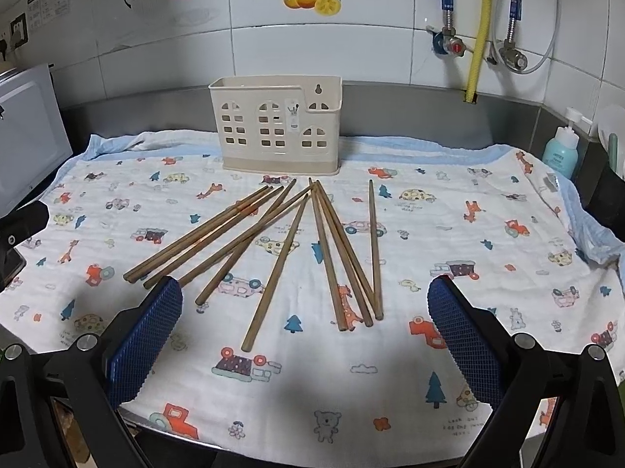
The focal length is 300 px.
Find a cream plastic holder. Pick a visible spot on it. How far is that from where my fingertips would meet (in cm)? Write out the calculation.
Where the fingertips would meet: at (304, 277), depth ≈ 12.9 cm
Cream plastic holder: at (277, 124), depth ≈ 42.9 cm
Ahead = object depth − fingertip depth = 42.9 − 12.9 = 30.0 cm
Right of the fingertips ≈ -3.8 cm
Down from the fingertips ≈ -13.7 cm
Straight-line distance = √(ahead² + right² + down²) = √(30.0² + (-3.8)² + (-13.7)²) = 33.2 cm
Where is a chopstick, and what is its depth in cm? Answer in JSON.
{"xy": [263, 306], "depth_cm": 27.1}
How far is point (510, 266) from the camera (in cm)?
29.0
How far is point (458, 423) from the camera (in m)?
0.161
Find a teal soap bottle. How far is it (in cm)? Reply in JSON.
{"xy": [561, 155], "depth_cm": 36.9}
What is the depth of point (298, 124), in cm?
42.5
